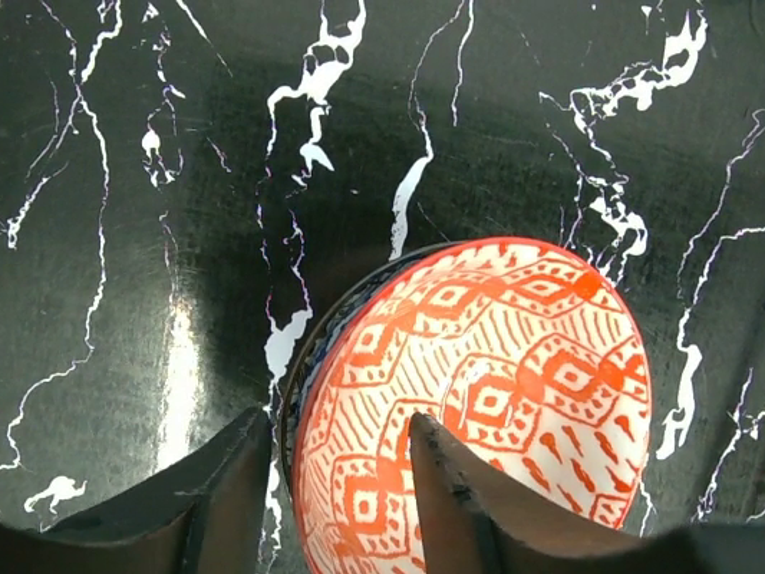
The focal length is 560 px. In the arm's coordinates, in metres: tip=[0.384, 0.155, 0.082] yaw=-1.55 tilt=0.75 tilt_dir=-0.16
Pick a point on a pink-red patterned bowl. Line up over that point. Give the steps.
Pink-red patterned bowl: at (498, 336)
Where the gripper would land: (328, 399)
Error right in the picture ~ 0.060 m
Error up in the picture ~ 0.018 m
Picture right, in the arm's axes = (cos(yaw), sin(yaw)) = (cos(-1.55), sin(-1.55)) = (0.021, -1.000)
Picture up, in the arm's axes = (-sin(yaw), cos(yaw)) = (1.000, 0.021)
Move = error right * picture right + error up * picture up = 0.060 * (0.021, -1.000) + 0.018 * (1.000, 0.021) = (0.019, -0.060) m
Target = tip + move = (0.384, 0.155) + (0.019, -0.060) = (0.403, 0.095) m
Distance to move = sqrt(0.019**2 + (-0.060)**2) = 0.063 m
Lined up to begin with (within 0.02 m)? 0.063 >= 0.02, so no
